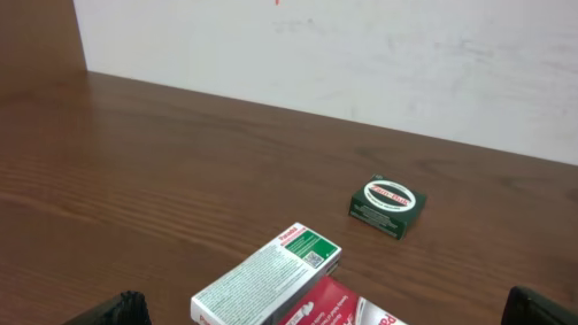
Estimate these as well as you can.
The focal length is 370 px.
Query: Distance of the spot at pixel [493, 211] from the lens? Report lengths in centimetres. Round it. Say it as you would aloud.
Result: Forty-two centimetres
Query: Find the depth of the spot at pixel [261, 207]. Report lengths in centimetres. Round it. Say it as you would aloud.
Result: Forty centimetres
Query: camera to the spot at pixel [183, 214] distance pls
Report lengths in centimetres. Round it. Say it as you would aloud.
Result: Thirty-eight centimetres
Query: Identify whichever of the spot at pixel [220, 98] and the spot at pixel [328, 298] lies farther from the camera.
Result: The spot at pixel [220, 98]
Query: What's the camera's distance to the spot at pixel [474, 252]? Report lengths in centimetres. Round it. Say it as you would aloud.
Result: Thirty-six centimetres
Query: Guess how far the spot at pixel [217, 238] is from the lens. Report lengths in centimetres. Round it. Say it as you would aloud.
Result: Thirty-six centimetres
